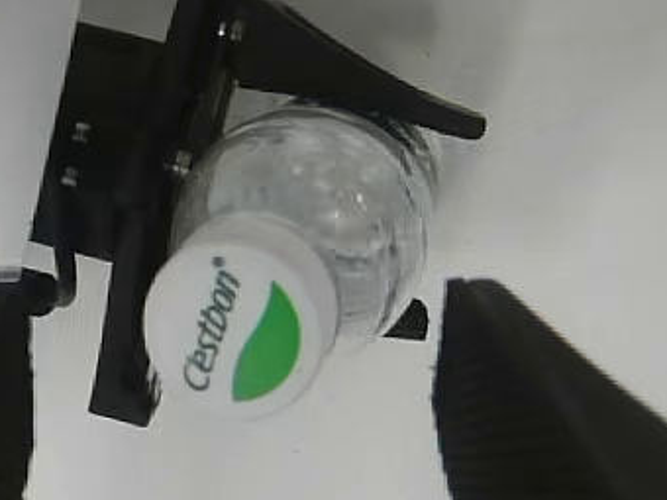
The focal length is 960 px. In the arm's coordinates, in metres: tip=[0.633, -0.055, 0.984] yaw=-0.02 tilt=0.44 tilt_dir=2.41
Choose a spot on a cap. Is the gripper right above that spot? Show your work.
Cap: at (242, 334)
Where the gripper would land: (288, 297)
Gap right in the image ~ -0.007 m
Gap up in the image ~ -0.006 m
Image right, in the arm's axes = (cos(yaw), sin(yaw)) = (cos(-0.02), sin(-0.02)) = (1.000, -0.020)
Image up, in the arm's axes = (-sin(yaw), cos(yaw)) = (0.020, 1.000)
Move = gap right * image right + gap up * image up = -0.007 * (1.000, -0.020) + (-0.006) * (0.020, 1.000) = (-0.007, -0.006) m
New position = tip + move = (0.633, -0.055) + (-0.007, -0.006) = (0.626, -0.061) m
Distance to move = sqrt((-0.007)**2 + (-0.006)**2) = 0.009 m
Lined up (within 0.02 m)? 0.009 < 0.02, so yes
